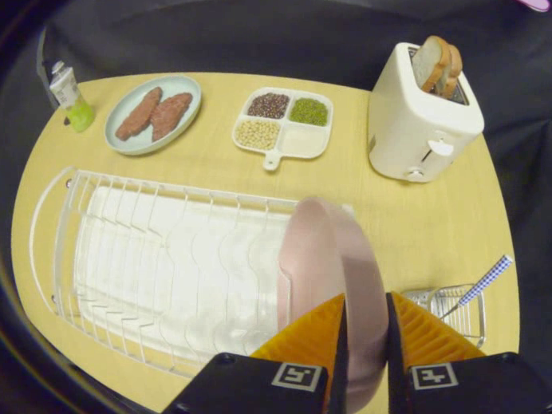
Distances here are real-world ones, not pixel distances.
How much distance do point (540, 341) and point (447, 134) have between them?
2.781ft

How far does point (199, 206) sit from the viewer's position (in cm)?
37.7

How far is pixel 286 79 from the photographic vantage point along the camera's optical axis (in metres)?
0.516

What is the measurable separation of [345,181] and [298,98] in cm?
22.6

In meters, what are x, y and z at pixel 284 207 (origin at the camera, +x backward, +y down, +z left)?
(-0.375, 0.001, -0.012)

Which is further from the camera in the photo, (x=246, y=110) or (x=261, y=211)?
(x=246, y=110)

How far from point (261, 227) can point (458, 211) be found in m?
0.336

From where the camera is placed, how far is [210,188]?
39.2 cm

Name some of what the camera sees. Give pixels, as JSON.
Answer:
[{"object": "plate", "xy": [322, 262]}]

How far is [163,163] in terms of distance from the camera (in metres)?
0.415

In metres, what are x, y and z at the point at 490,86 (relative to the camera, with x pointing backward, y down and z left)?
(-0.425, -0.380, -0.529)

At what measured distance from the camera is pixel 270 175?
0.403 metres

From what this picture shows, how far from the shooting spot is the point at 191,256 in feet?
1.128

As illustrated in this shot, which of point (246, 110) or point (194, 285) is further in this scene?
point (246, 110)

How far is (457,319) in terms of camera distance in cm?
28.9

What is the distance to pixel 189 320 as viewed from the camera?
292 millimetres

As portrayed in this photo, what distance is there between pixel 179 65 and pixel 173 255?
543 millimetres

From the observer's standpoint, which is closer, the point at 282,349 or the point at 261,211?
the point at 282,349
